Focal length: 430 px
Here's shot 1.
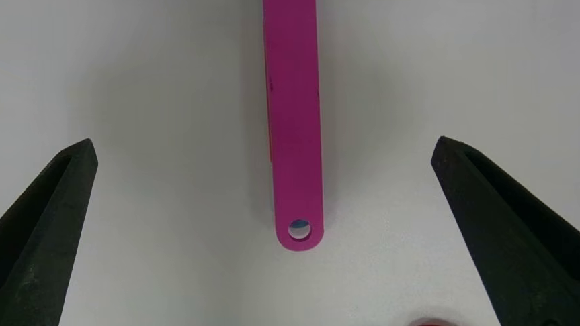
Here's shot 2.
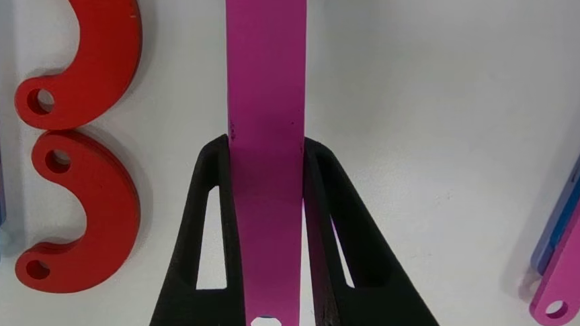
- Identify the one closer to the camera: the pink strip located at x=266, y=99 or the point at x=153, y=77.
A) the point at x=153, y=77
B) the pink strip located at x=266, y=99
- B) the pink strip located at x=266, y=99
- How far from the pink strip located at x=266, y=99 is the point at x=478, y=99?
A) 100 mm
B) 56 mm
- A) 100 mm
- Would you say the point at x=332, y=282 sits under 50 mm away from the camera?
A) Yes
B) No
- B) No
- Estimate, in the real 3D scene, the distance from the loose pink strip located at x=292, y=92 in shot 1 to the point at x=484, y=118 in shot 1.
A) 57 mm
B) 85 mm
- B) 85 mm
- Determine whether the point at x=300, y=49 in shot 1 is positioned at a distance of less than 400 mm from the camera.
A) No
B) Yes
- B) Yes
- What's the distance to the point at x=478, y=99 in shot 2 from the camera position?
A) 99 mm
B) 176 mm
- B) 176 mm
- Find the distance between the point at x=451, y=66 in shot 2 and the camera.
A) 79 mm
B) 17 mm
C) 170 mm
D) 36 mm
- C) 170 mm
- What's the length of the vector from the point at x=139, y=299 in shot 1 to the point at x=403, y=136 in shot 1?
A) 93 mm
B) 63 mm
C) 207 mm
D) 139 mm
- D) 139 mm
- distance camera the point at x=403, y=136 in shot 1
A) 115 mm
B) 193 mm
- B) 193 mm
